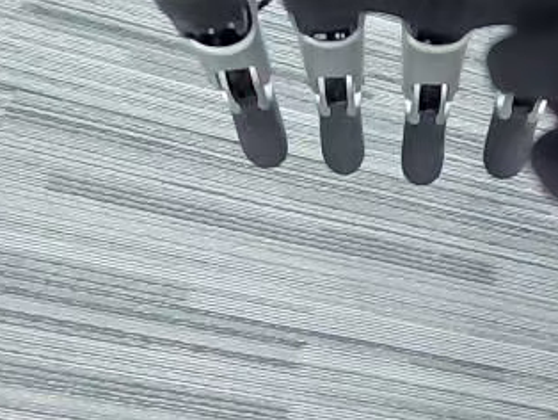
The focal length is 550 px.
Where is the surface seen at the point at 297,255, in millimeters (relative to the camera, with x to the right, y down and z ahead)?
(20, 50, 602)

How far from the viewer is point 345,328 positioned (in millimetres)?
571

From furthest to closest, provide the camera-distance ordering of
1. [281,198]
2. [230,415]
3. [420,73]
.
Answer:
[281,198] > [230,415] > [420,73]

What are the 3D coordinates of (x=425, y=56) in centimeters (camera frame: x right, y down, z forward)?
(3.7, -3.8, 14.2)

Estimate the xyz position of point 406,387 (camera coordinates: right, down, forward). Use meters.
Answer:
(0.130, 0.183, 0.547)

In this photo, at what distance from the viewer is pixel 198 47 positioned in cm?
12.9

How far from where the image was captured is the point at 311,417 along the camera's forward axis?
53.2 centimetres

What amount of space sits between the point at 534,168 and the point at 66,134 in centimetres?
62.7

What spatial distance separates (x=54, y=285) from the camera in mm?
575

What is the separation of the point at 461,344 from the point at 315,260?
18.3cm

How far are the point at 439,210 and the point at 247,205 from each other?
0.22 meters

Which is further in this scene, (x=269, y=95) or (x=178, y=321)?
(x=178, y=321)

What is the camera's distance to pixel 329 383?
0.55 meters

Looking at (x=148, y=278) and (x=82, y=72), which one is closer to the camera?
(x=148, y=278)

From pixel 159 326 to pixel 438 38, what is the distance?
0.48 m

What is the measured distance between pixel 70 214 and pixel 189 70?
0.21 meters

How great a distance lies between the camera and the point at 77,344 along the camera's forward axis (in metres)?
0.55

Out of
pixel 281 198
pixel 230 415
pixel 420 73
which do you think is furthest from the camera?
pixel 281 198

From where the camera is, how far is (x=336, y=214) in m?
0.62

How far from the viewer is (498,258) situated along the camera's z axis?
0.61 metres

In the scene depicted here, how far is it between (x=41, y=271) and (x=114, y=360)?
114mm

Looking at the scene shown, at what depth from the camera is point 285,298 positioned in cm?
58.2
